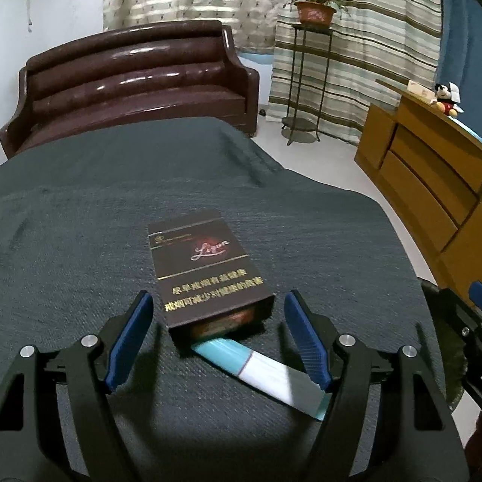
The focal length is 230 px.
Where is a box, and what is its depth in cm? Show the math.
Pixel: (212, 289)
Edge pixels: (158, 286), (252, 263)
Size in the image = √((252 − 158)² + (286 − 263)²) = 97 px
Physical size ≈ 5.3 cm
Distance from the camera = focal length × physical size ÷ size in the image = 230 × 5.3 ÷ 97 = 12.6 cm
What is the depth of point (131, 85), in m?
1.397
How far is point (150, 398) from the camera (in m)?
0.102
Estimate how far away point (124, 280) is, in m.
0.153
